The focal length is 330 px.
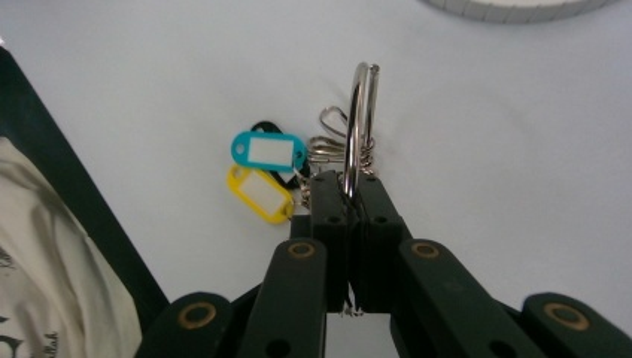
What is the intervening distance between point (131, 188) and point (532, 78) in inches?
9.94

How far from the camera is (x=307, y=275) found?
6.3 cm

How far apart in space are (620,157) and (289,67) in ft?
0.570

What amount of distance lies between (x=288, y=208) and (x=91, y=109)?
16.7 centimetres

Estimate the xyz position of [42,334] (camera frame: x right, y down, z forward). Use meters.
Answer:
(-0.251, 0.144, 0.297)

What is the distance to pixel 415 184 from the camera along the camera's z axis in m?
0.176

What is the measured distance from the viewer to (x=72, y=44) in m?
0.238

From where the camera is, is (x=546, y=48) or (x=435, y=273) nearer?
(x=435, y=273)

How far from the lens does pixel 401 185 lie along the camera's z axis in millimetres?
178

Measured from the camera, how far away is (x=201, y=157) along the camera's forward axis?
211 mm

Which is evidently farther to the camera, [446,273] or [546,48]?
[546,48]

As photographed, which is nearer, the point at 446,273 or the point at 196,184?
the point at 446,273

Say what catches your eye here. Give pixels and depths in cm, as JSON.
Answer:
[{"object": "yellow tag", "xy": [258, 194], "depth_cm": 19.7}, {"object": "teal tag", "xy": [269, 151], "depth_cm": 19.1}]

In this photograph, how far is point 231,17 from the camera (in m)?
0.204

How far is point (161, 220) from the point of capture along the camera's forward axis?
0.220m

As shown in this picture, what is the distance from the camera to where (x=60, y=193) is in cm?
34.4

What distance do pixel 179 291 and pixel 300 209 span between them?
103 mm

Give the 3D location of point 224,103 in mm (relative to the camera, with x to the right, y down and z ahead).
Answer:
(-58, -48, 206)
